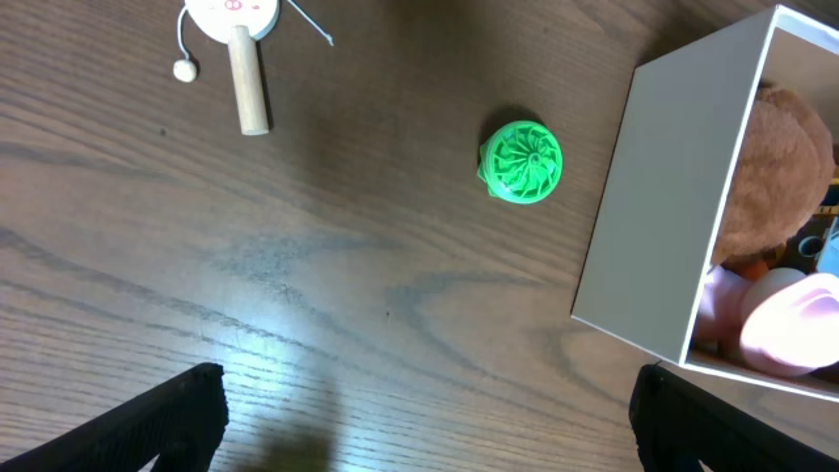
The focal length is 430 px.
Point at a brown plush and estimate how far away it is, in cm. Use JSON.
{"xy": [784, 164], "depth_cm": 23.4}
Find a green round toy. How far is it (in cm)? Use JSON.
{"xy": [519, 169], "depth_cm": 26.3}
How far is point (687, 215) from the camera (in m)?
0.224
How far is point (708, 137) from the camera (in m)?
0.224
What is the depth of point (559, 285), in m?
0.304
